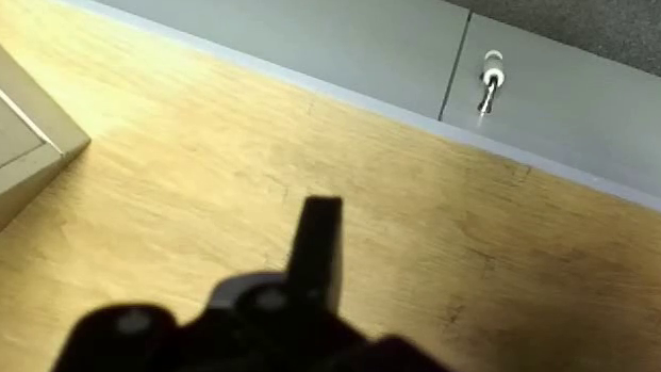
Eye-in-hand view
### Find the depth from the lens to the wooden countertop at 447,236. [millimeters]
494 mm.

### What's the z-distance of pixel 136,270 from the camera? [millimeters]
529 mm.

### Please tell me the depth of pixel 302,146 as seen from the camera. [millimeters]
492 mm.

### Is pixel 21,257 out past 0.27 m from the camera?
Yes.

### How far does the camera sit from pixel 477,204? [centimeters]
48.6 cm.

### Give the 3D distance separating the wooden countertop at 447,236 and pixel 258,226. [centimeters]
12.2 cm.

